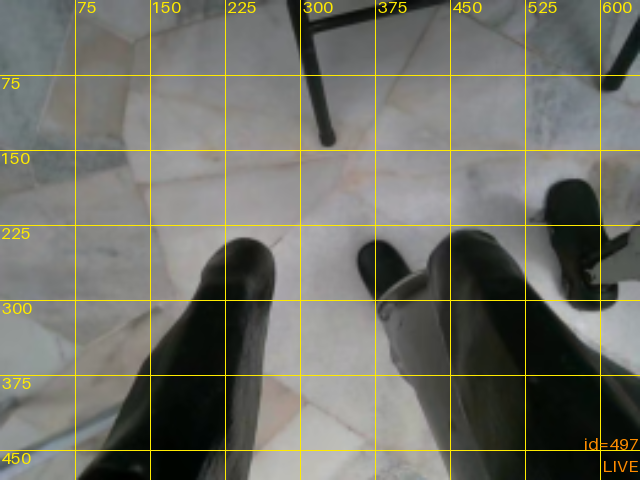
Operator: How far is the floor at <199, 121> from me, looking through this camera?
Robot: 62.5 cm
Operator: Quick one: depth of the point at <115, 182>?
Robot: 63.9 cm
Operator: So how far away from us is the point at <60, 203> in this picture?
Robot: 64.9 cm
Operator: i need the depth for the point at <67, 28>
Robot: 64.0 cm
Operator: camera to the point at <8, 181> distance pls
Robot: 65.6 cm
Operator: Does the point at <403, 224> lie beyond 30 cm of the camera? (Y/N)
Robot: Y
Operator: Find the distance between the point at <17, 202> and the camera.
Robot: 65.6 cm
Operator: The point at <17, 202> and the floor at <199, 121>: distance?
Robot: 34.3 cm
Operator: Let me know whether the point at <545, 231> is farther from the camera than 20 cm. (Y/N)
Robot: Y
